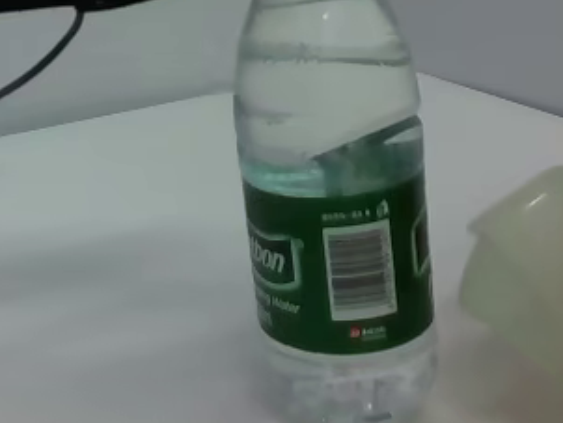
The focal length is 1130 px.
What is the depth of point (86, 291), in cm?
52.8
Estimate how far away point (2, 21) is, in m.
0.812
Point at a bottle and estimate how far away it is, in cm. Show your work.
Location: (327, 101)
Edge pixels: (247, 200), (421, 182)
Span in the image = sqrt((421 - 247)^2 + (200 - 182)^2) = 175 px
True span ≈ 5.7 cm
Distance = focal length * true span / span in the image = 1130 * 5.7 / 175 = 36.8 cm
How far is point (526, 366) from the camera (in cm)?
41.9
